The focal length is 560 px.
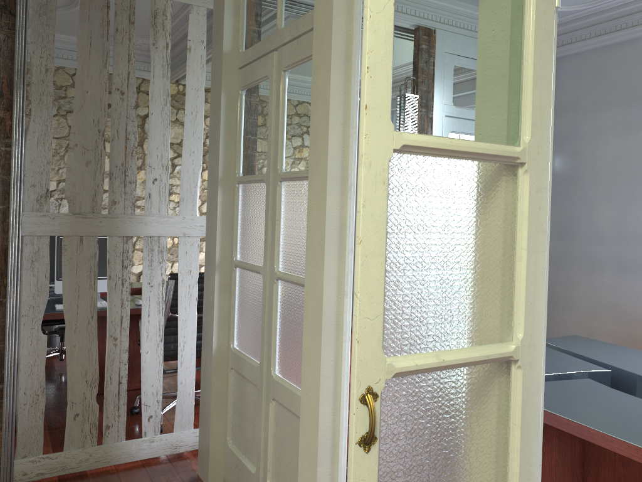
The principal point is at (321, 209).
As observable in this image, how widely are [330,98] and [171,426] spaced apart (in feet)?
8.89

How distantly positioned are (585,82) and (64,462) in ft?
14.4

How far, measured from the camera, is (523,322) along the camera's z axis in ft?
4.01

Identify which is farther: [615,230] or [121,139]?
[615,230]

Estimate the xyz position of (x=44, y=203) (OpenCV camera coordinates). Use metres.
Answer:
(-1.42, -0.04, 2.85)

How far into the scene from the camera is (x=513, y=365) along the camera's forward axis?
123 cm

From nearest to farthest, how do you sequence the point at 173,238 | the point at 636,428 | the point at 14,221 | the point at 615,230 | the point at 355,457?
the point at 355,457
the point at 636,428
the point at 14,221
the point at 615,230
the point at 173,238

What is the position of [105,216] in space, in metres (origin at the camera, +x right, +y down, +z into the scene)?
(-1.16, 0.03, 2.99)

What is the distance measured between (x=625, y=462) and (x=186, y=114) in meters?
2.82

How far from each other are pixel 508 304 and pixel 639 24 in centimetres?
363

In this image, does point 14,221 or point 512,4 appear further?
point 14,221

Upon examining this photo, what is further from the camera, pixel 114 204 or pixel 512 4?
pixel 114 204

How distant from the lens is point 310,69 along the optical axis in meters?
2.24

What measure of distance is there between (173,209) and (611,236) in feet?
13.9

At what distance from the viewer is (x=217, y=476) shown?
289 centimetres

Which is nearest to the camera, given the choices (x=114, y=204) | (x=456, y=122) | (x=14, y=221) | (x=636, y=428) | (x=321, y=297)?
(x=456, y=122)

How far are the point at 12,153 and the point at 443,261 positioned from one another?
2.44 meters

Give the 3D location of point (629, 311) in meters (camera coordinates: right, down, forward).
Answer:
(2.23, 0.74, 4.02)

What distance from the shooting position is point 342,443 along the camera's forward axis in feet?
6.39

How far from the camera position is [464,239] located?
1150 mm

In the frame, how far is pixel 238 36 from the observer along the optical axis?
2.90m

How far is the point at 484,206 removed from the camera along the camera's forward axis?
118 centimetres

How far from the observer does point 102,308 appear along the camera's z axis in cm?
378
